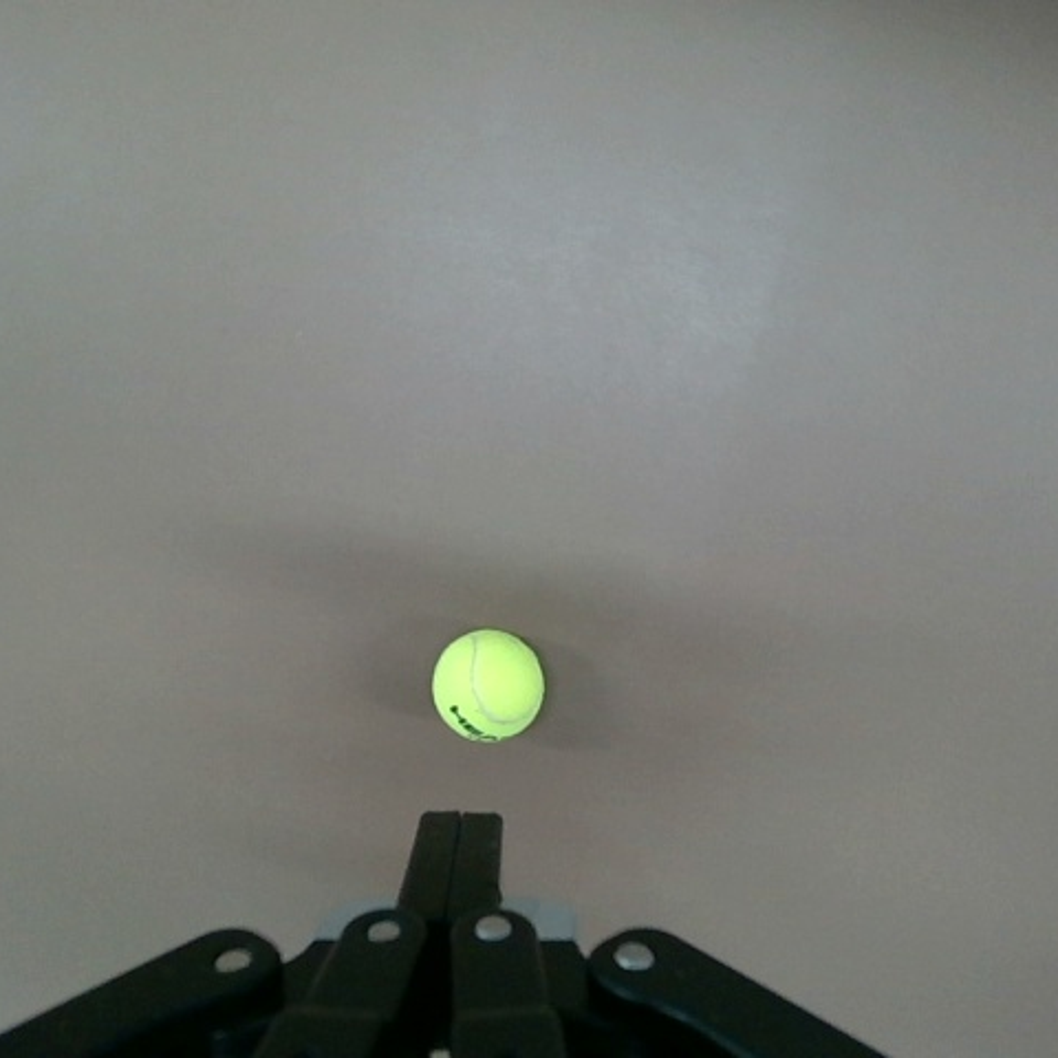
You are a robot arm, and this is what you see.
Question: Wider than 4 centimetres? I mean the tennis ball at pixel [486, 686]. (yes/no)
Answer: Yes

